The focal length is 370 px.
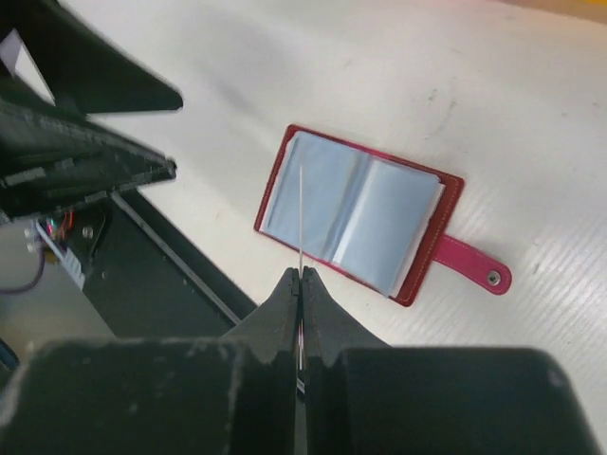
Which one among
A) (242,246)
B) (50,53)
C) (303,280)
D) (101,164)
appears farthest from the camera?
(242,246)

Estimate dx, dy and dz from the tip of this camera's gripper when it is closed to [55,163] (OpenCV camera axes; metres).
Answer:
(-0.114, -0.050, 0.021)

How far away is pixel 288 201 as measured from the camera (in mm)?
332

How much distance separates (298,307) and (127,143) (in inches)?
4.99

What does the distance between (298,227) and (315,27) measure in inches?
6.96

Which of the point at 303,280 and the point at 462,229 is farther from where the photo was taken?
the point at 462,229

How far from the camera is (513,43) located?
250mm

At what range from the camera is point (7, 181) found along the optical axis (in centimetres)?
16.7

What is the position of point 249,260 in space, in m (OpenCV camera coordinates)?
(-0.053, 0.027, 0.357)

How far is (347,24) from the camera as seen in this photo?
0.31 meters

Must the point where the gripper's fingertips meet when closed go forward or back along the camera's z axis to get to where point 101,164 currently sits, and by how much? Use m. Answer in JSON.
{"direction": "forward", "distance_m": 0.028}

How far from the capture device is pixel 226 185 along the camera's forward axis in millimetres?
370

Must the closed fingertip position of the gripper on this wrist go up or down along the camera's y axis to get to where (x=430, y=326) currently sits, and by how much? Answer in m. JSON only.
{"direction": "down", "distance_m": 0.053}

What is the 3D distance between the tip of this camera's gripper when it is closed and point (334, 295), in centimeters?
17.1

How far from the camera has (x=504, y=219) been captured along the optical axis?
25.3 centimetres

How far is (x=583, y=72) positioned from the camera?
0.23 m

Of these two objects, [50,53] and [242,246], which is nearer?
[50,53]

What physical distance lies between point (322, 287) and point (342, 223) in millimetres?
187

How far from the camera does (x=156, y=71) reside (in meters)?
0.42

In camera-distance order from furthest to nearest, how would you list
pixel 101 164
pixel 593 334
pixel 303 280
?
pixel 593 334
pixel 101 164
pixel 303 280

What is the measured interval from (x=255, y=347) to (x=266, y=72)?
0.33 meters

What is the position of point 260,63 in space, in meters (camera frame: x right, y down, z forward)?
(-0.042, -0.160, 0.349)

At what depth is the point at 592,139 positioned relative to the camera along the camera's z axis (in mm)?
230

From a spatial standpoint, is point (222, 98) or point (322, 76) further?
point (222, 98)

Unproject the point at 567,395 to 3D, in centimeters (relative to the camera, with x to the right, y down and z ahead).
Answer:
(2.2, 1.4, 3.1)

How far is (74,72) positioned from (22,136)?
8.0 centimetres

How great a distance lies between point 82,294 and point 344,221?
38.1 centimetres
